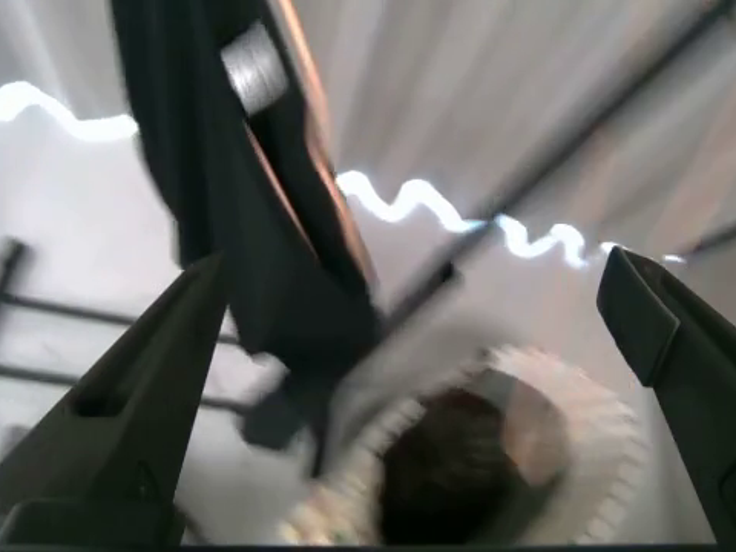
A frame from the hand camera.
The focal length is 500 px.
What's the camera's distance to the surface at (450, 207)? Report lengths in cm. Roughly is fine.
Looks like 139 centimetres.
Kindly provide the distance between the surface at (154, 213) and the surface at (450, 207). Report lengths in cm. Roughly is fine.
That's roughly 77 centimetres.
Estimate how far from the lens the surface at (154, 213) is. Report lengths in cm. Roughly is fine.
Depth: 118 centimetres.
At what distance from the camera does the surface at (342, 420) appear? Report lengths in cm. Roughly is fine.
It's roughly 111 centimetres from the lens.
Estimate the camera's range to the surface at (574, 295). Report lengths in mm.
Looks like 1415 millimetres.
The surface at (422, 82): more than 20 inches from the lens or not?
Yes.
